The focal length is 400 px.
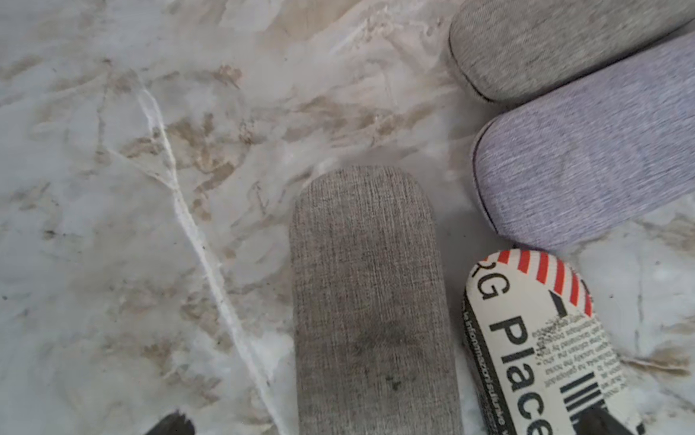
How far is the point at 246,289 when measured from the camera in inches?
7.28

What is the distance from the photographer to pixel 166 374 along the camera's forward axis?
0.179 meters

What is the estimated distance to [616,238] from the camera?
0.181 m

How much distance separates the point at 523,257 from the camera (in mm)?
155

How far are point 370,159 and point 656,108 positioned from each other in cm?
12.7

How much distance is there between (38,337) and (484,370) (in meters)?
0.187

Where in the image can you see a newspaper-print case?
(533, 378)

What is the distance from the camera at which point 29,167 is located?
19.8 cm

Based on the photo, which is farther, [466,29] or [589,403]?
[466,29]

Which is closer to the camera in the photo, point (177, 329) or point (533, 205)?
point (533, 205)

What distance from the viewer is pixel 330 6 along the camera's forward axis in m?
0.209

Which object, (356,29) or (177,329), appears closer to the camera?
(177,329)

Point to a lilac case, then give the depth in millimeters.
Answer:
(638, 132), 159 millimeters

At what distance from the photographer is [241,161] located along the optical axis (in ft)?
0.641

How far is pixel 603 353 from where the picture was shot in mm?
148

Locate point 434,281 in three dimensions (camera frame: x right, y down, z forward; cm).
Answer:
(3.4, 2.3, 15.3)

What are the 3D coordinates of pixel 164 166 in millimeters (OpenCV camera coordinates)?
(-85, -23, 196)

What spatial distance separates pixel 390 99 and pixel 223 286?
0.115 meters

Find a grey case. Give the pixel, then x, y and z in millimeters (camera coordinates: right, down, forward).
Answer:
[373,328], at (10, 39, 150)
